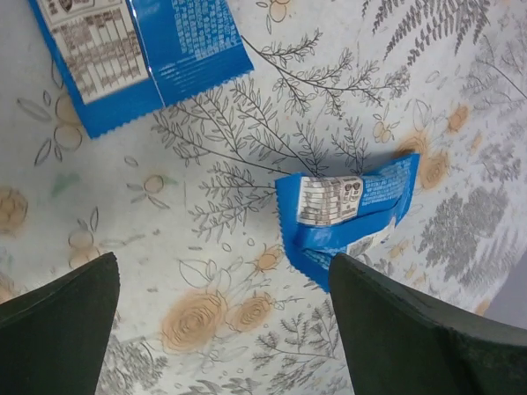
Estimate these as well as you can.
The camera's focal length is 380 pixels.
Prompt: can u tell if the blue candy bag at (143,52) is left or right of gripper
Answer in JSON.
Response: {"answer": "left"}

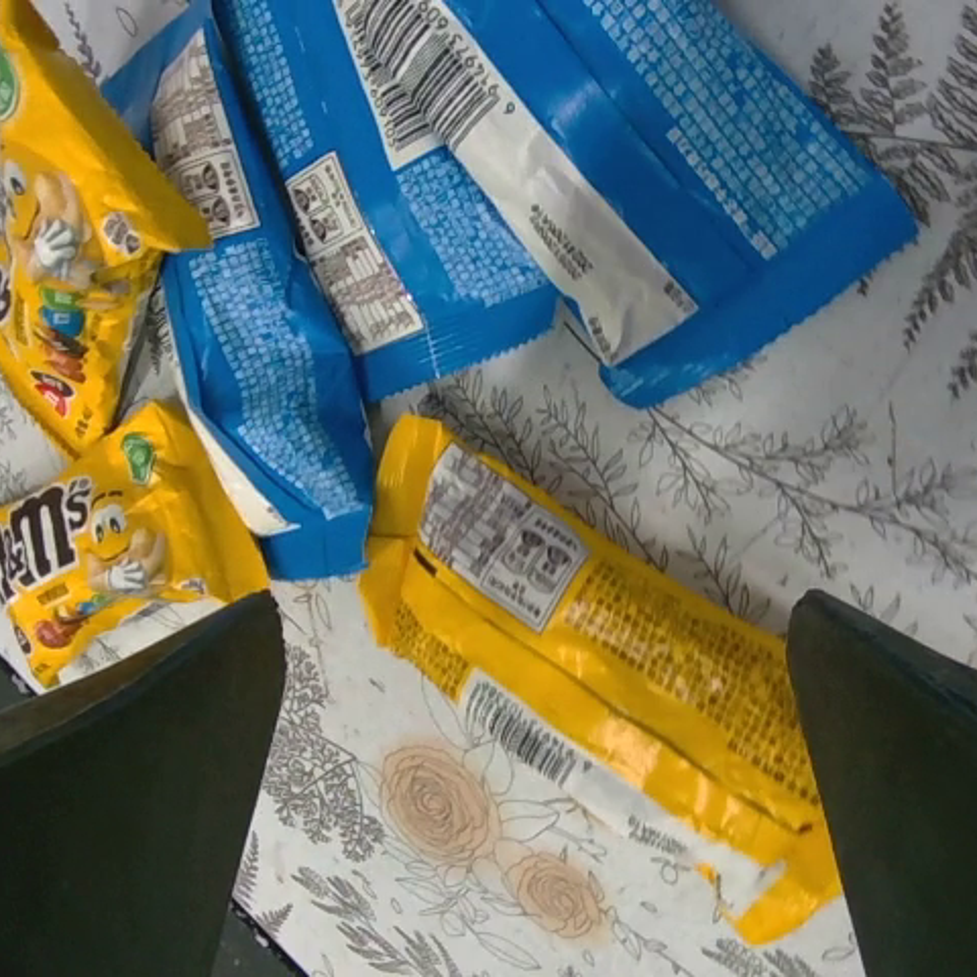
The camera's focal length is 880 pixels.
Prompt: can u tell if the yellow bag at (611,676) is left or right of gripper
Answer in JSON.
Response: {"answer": "right"}

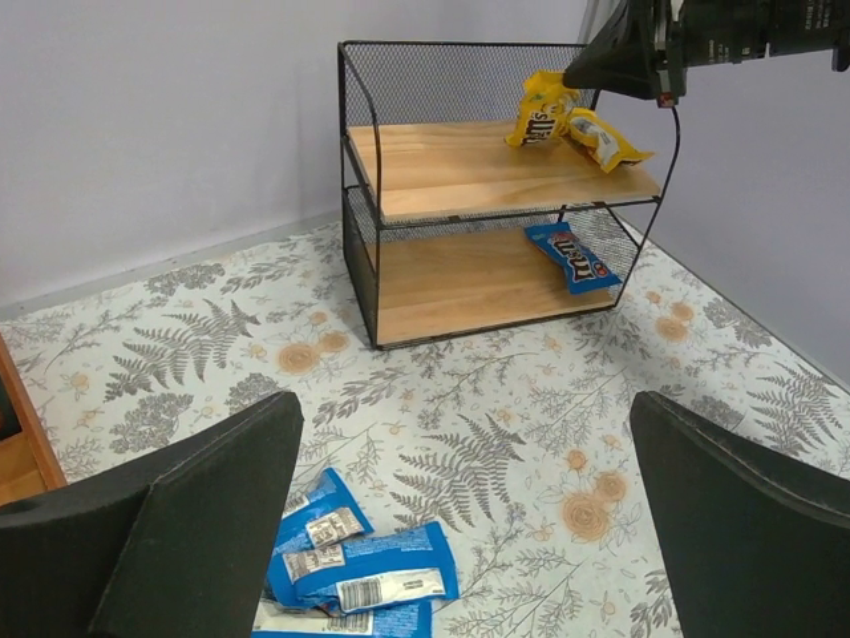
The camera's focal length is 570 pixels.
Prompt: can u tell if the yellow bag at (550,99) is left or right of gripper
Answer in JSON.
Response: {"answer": "right"}

